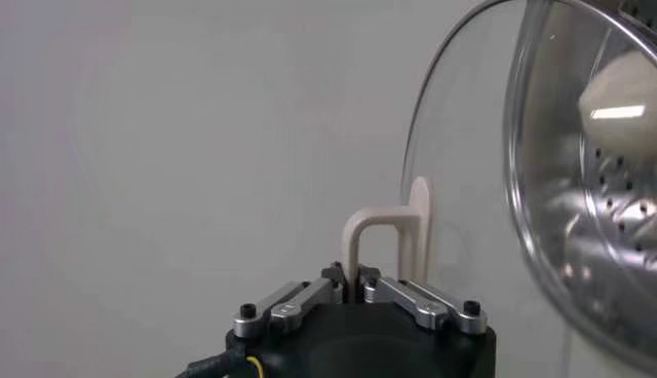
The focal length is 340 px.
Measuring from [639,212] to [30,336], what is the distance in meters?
0.913

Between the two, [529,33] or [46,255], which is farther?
[46,255]

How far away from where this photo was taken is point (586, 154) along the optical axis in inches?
11.65

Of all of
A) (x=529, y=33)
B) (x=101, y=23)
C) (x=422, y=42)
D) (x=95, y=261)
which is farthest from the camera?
(x=95, y=261)

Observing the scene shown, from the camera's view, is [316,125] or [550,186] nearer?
[550,186]

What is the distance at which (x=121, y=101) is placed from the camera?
1.873 feet

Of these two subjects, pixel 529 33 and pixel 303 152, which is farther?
pixel 303 152

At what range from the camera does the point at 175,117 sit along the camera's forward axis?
22.36 inches

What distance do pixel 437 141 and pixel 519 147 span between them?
8.30 inches

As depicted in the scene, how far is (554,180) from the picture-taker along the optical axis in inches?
12.36

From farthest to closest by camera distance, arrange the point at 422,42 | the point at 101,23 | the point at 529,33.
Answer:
the point at 101,23 → the point at 422,42 → the point at 529,33

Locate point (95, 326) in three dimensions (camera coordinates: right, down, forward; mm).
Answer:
(-434, 246, 614)

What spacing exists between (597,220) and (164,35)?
638 millimetres

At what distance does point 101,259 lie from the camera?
600 millimetres

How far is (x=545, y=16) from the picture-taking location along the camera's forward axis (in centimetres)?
29.3

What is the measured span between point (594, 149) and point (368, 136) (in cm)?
31.2

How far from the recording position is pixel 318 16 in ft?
1.739

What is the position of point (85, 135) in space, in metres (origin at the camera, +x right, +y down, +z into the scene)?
(-0.427, -0.099, 0.580)

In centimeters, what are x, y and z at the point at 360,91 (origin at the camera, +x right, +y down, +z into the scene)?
(4.7, -16.0, 53.9)

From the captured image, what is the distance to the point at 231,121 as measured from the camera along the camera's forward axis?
562 millimetres

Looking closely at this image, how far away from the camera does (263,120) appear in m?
0.557

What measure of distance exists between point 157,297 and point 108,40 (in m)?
0.449

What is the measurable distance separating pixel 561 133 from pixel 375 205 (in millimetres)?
295
